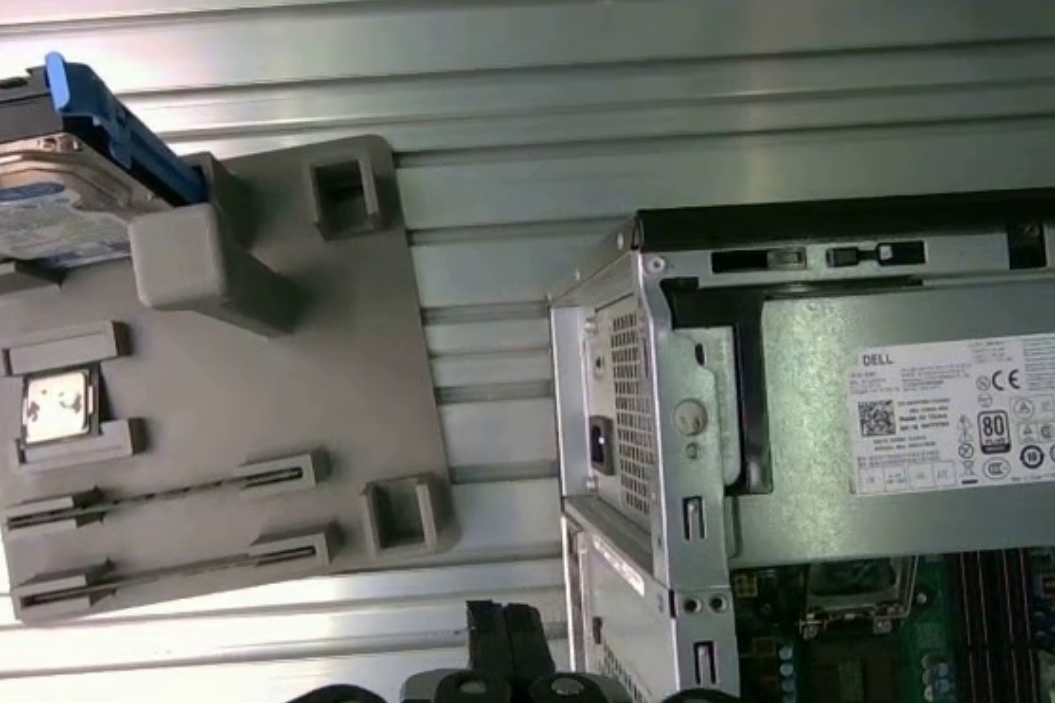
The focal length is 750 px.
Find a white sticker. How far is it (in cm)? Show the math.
Pixel: (947, 415)
Opposite edges: (948, 343), (959, 485)
Span in the image = √((959 - 948)² + (485 - 343)²) = 142 px
Real span ≈ 4.1 cm
Distance from the camera = focal length · real span / span in the image = 750 · 4.1 / 142 = 21.7 cm
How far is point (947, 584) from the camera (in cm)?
35.2
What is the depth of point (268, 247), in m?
0.367
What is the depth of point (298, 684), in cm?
36.6
